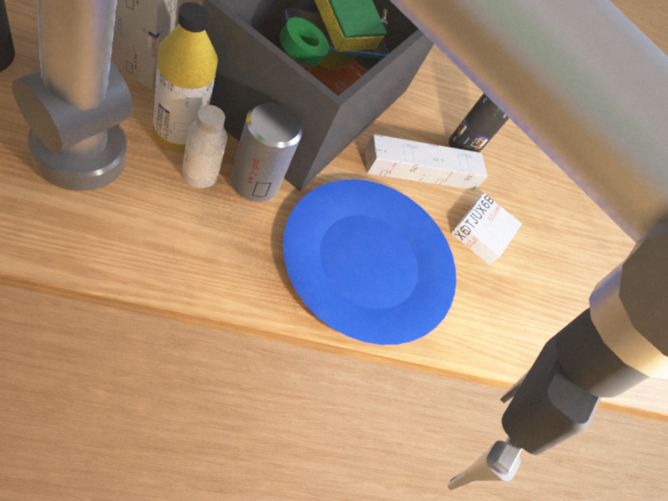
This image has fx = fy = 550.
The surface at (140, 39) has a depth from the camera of 27.3 inches.
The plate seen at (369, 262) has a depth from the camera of 28.7 inches.
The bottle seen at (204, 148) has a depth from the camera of 25.2 inches.
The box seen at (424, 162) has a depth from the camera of 31.7 inches.
